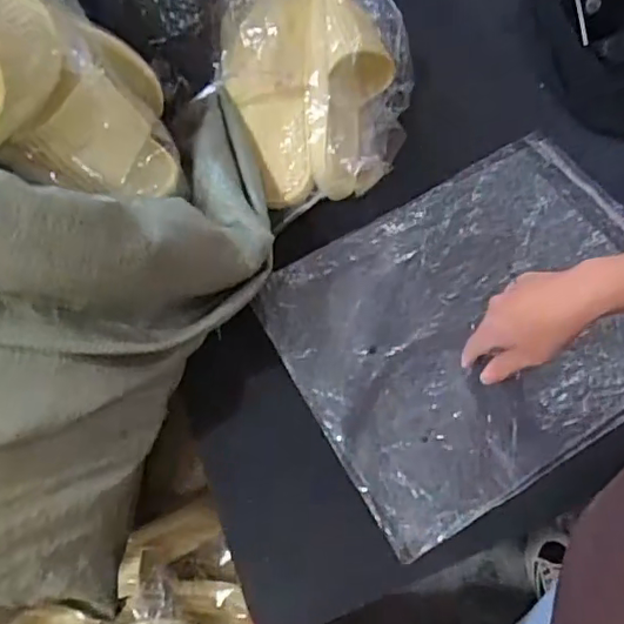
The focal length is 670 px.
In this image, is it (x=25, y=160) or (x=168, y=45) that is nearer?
(x=25, y=160)

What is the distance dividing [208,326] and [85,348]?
11.3 centimetres

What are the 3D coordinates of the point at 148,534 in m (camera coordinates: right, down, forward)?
(-0.212, 0.288, 0.877)

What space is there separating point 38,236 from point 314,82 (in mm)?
356

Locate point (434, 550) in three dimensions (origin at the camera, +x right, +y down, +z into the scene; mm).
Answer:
(100, 195, 552)

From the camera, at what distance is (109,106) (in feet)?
1.807

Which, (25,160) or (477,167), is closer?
(25,160)

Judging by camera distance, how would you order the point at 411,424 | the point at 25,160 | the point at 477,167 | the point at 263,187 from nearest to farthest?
the point at 25,160 < the point at 411,424 < the point at 263,187 < the point at 477,167

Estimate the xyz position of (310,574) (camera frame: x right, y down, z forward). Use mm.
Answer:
(-1, 218, 564)

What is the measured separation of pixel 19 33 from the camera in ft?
1.601

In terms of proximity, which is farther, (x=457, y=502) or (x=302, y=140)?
(x=302, y=140)

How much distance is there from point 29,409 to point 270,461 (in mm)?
221

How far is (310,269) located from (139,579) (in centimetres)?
45.2

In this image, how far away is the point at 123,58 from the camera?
2.091ft

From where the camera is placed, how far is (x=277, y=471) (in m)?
0.591

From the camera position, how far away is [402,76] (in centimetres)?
75.6

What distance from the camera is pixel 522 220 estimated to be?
707 mm

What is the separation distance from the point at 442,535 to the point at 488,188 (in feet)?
1.222

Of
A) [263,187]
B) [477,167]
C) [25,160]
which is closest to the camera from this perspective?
[25,160]

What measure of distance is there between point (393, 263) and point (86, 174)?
311 mm

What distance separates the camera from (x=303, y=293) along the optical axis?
0.667 metres

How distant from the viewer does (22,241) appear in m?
0.393

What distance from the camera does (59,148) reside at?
0.526m
